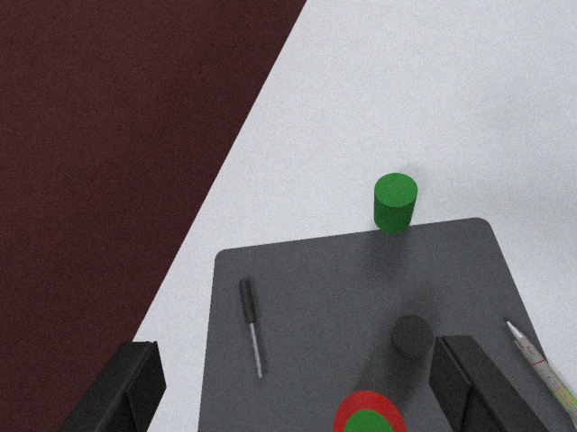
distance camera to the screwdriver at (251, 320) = 14.6 in.
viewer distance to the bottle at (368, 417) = 7.2 in.
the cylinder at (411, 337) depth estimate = 11.9 in.
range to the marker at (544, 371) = 11.2 in.
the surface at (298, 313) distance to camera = 14.8 in.
